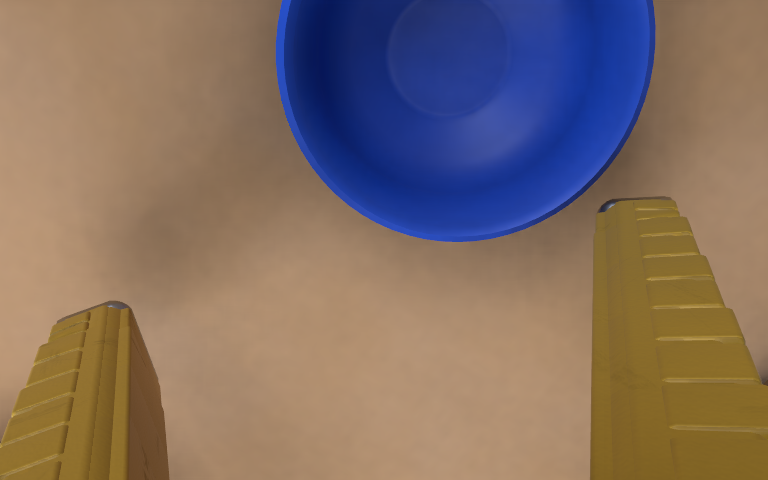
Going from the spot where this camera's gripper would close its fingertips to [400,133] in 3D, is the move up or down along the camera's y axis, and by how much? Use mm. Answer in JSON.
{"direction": "up", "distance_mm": 45}

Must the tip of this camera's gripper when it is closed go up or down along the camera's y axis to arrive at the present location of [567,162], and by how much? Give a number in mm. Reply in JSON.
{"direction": "up", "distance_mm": 35}

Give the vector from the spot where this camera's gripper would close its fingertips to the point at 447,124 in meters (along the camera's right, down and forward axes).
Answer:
(0.022, -0.048, 0.007)

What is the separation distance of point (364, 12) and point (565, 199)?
2.77 inches

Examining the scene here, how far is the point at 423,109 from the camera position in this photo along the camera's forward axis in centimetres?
17.4

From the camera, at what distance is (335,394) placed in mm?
213

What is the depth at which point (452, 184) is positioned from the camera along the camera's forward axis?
0.170 metres

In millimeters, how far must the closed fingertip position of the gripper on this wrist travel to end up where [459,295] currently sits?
45

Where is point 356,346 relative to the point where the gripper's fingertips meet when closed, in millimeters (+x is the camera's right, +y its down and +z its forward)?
(-5, 20, 39)

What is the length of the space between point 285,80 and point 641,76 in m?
0.081

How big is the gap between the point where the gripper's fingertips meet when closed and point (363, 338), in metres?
0.042

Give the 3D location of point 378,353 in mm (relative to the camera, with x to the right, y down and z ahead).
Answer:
(-2, 38, 208)

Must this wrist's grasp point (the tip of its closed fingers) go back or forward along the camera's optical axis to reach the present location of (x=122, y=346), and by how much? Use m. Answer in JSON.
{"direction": "back", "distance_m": 0.029}

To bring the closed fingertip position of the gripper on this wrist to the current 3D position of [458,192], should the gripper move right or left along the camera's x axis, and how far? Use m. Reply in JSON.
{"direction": "right", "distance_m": 0.024}

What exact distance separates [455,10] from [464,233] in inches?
2.41

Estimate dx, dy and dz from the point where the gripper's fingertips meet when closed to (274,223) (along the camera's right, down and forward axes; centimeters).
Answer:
(-3.0, -2.1, 2.4)

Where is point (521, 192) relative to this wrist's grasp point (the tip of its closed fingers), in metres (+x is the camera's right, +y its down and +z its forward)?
(0.040, -0.028, -0.008)

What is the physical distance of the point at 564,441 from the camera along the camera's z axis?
0.730 feet

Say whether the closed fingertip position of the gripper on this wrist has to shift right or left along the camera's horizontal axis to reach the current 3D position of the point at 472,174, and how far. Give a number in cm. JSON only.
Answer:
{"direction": "right", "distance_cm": 2.9}

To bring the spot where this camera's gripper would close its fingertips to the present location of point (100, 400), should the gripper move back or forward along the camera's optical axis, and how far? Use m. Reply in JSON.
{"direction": "back", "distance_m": 0.053}
